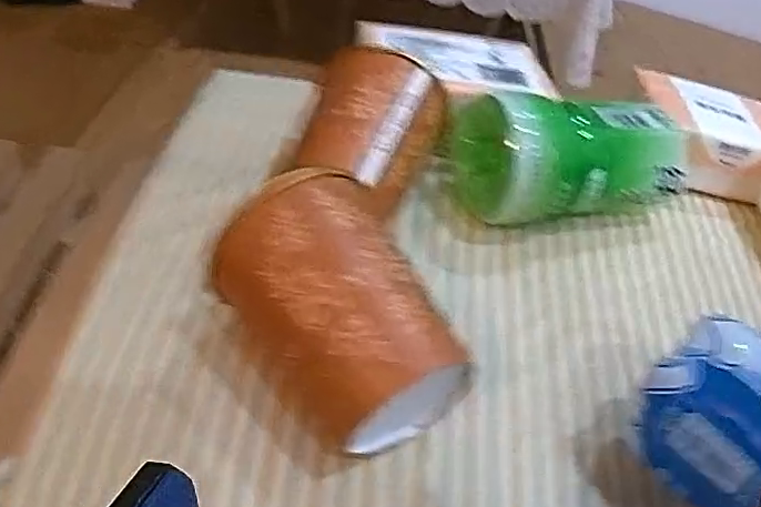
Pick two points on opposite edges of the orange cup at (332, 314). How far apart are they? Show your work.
Actual span ≈ 5.6 cm
Endpoints: (272, 358), (406, 262)
Span in the image = √((406 - 272)² + (358 - 262)²) = 165 px
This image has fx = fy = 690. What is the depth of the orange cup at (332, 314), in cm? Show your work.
Distance = focal length · actual span / span in the image = 690 · 5.6 / 165 = 23.4 cm
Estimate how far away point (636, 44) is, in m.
1.48
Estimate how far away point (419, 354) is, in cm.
21.4
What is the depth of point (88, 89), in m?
0.92
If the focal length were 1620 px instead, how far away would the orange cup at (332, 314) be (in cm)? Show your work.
Distance = focal length · actual span / span in the image = 1620 · 5.6 / 165 = 55.0 cm
